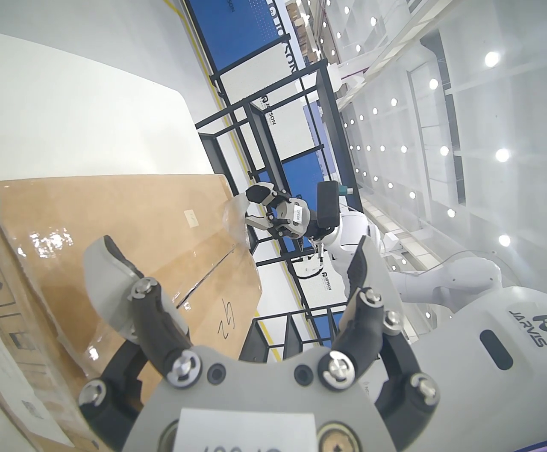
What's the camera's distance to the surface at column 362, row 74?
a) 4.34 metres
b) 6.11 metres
a) 4.34 metres
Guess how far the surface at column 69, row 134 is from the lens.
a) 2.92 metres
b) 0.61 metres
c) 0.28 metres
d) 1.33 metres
c) 0.28 metres
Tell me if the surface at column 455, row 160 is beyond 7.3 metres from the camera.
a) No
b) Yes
a) No
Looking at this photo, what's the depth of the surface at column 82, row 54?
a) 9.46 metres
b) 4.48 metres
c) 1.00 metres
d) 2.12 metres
c) 1.00 metres
